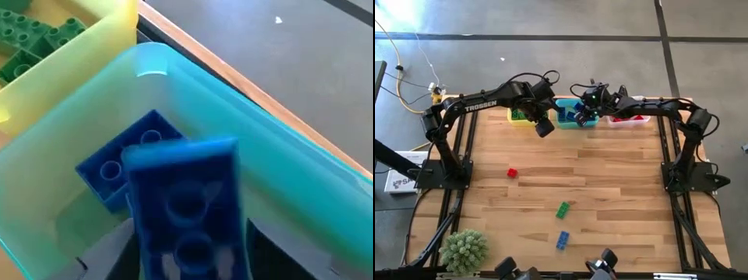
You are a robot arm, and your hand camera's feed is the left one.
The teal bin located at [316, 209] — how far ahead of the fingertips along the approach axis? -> 0.060 m forward.
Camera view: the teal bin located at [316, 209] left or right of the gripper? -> Pretty sure it's right.
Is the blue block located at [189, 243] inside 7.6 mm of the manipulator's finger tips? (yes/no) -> No.
